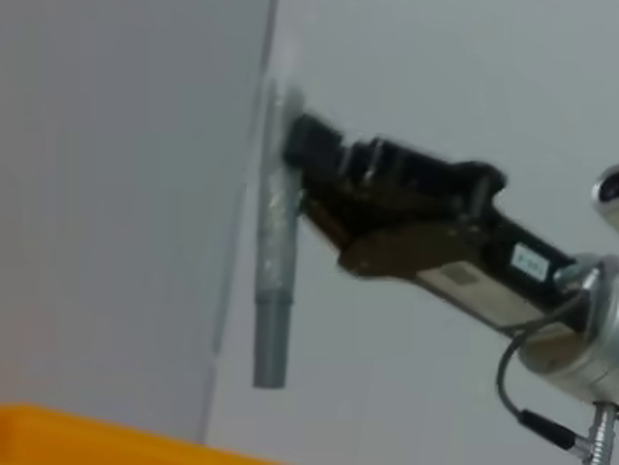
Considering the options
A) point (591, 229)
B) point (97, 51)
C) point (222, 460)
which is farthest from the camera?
point (591, 229)

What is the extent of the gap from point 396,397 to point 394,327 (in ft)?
0.19

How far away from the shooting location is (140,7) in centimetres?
76.3

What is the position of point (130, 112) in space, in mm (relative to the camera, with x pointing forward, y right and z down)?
(767, -128, -86)

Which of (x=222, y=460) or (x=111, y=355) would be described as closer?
(x=222, y=460)

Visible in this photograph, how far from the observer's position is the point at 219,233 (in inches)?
35.90

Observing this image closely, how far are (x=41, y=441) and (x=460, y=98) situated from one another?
1.542 ft

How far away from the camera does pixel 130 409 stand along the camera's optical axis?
822 millimetres

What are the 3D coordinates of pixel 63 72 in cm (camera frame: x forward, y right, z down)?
(69.5, -15.8, -10.4)

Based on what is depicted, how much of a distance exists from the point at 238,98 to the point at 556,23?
275mm

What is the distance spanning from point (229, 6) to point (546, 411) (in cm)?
42.1

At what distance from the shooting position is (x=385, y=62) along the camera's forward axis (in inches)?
36.15

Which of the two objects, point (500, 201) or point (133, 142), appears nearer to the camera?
point (133, 142)

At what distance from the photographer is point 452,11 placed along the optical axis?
90.5 centimetres

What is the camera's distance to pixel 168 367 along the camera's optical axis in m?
0.87

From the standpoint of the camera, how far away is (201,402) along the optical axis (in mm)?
928

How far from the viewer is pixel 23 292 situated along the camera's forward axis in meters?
0.69

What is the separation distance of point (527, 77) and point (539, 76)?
0.01 metres

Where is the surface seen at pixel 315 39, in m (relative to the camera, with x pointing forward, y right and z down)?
(0.936, 0.005, -0.171)

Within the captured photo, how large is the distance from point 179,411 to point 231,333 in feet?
0.29

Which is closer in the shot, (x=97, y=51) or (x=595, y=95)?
(x=97, y=51)

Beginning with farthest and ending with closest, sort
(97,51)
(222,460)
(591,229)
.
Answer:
(591,229), (97,51), (222,460)

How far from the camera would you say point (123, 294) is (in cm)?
79.2
